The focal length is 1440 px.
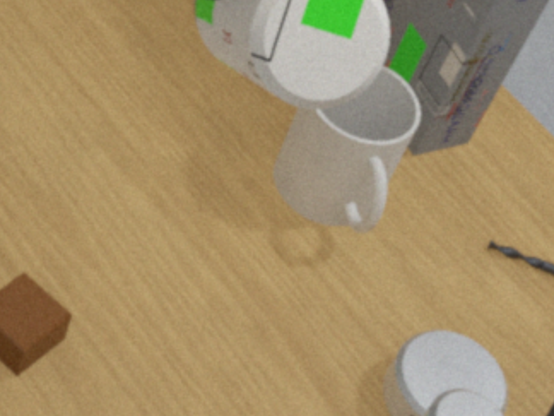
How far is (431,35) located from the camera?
3.772 ft

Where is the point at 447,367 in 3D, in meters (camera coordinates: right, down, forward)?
(0.121, 0.113, 1.035)

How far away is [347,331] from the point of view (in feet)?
3.526

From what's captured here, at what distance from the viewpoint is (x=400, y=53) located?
119.1 centimetres

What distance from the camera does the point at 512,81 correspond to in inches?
101.95

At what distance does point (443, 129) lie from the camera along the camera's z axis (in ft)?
3.918

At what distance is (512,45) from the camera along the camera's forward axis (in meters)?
1.137

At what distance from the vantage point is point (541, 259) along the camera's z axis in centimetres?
116.3

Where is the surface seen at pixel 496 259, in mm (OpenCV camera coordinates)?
(175, 41, 1161)

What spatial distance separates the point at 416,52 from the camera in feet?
3.846

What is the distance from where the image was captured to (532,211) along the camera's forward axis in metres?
1.206
